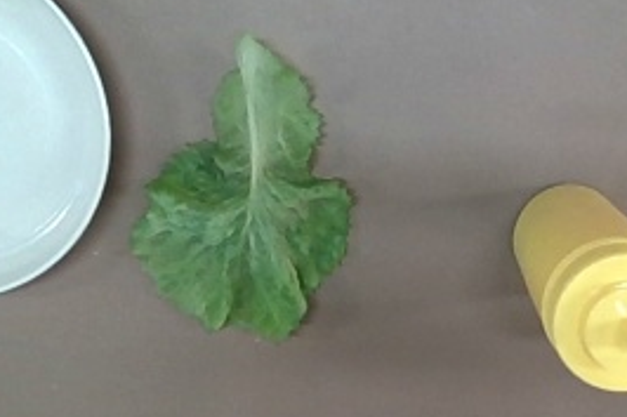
estimated depth of the leaf at column 241, row 234:
51.9 cm
estimated depth of the yellow squeeze bottle at column 618, row 309:
37.2 cm
the leaf at column 241, row 234 width estimate:
11.0 cm
distance between the leaf at column 241, row 234 and the yellow squeeze bottle at column 618, row 309:
23.8 cm
